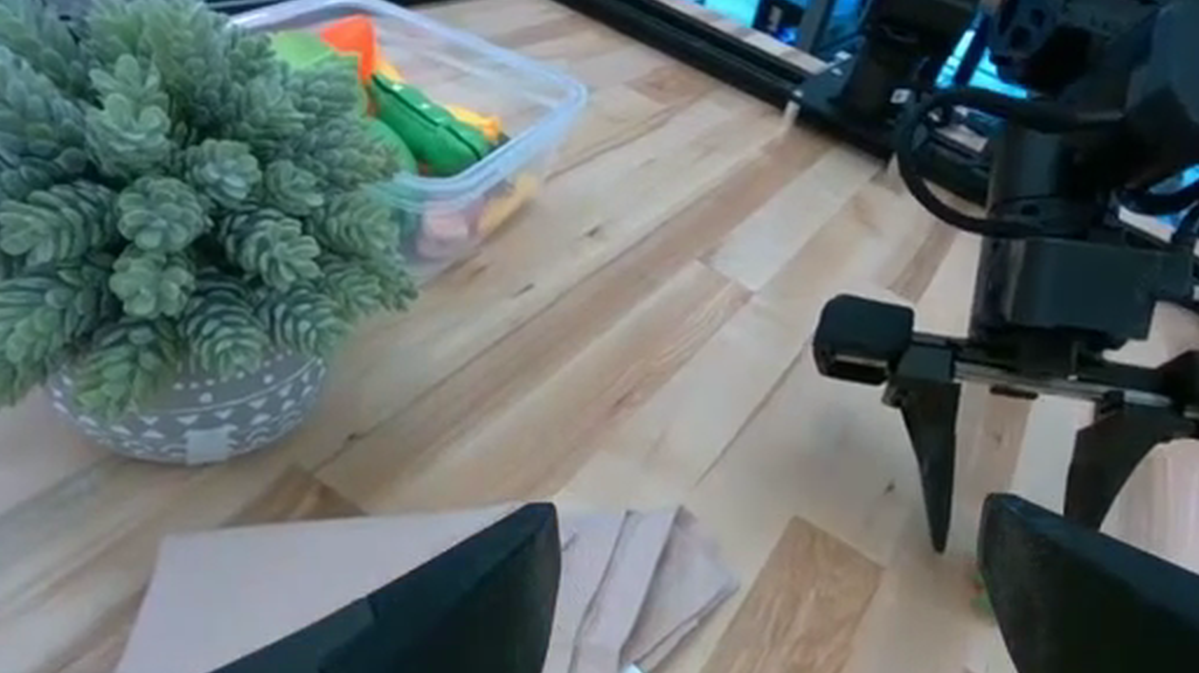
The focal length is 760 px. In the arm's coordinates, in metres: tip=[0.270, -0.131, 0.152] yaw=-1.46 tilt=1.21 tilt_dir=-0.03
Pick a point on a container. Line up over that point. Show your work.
Container: pixel (473, 75)
Where the gripper would land: below the picture
Offset right in the picture ≈ -0.113 m
Offset up in the picture ≈ 0.394 m
Picture right, in the arm's axes = (cos(yaw), sin(yaw)) = (cos(-1.46), sin(-1.46)) = (0.111, -0.994)
Picture up, in the arm's axes = (-sin(yaw), cos(yaw)) = (0.994, 0.111)
Move = offset right × picture right + offset up × picture up = -0.113 × (0.111, -0.994) + 0.394 × (0.994, 0.111) = (0.379, 0.156) m
Target = tip + move = (0.270, -0.131) + (0.379, 0.156) = (0.649, 0.025) m
Length of the move = √(0.379² + 0.156²) = 0.410 m
Already lined up (within 0.02 m)? 0.410 ≥ 0.02, so no
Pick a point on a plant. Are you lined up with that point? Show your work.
Plant: pixel (171, 230)
Where the gripper would land: below the picture
Offset right in the picture ≈ -0.136 m
Offset up in the picture ≈ 0.108 m
Picture right, in the arm's axes = (cos(yaw), sin(yaw)) = (cos(-1.46), sin(-1.46)) = (0.111, -0.994)
Picture up, in the arm's axes = (-sin(yaw), cos(yaw)) = (0.994, 0.111)
Move = offset right × picture right + offset up × picture up = -0.136 × (0.111, -0.994) + 0.108 × (0.994, 0.111) = (0.092, 0.147) m
Target = tip + move = (0.270, -0.131) + (0.092, 0.147) = (0.362, 0.016) m
Length of the move = √(0.092² + 0.147²) = 0.173 m
Lined up (within 0.02 m)? 0.173 ≥ 0.02, so no
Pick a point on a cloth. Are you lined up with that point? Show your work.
Cloth: pixel (646, 578)
Where the gripper would land: below the picture
Offset right in the picture ≈ 0.020 m
Offset up in the picture ≈ 0.089 m
Picture right, in the arm's axes = (cos(yaw), sin(yaw)) = (cos(-1.46), sin(-1.46)) = (0.111, -0.994)
Picture up, in the arm's axes = (-sin(yaw), cos(yaw)) = (0.994, 0.111)
Move = offset right × picture right + offset up × picture up = 0.020 × (0.111, -0.994) + 0.089 × (0.994, 0.111) = (0.091, -0.010) m
Target = tip + move = (0.270, -0.131) + (0.091, -0.010) = (0.361, -0.141) m
Length of the move = √(0.091² + (-0.010)²) = 0.092 m
Lined up (within 0.02 m)? 0.092 ≥ 0.02, so no
